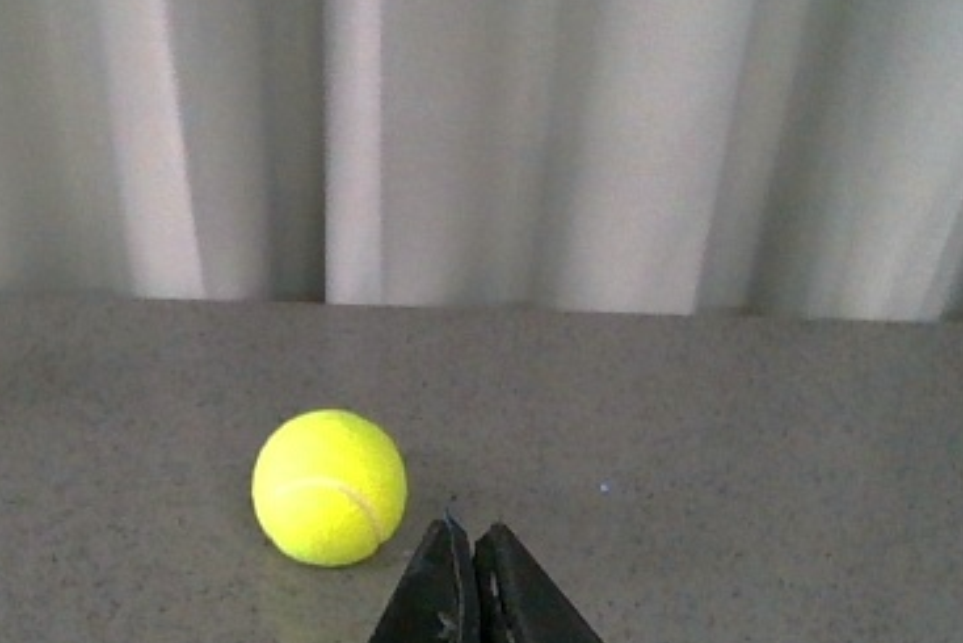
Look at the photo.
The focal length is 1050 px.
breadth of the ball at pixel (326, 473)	0.065 metres.
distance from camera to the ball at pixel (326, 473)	0.433 metres.
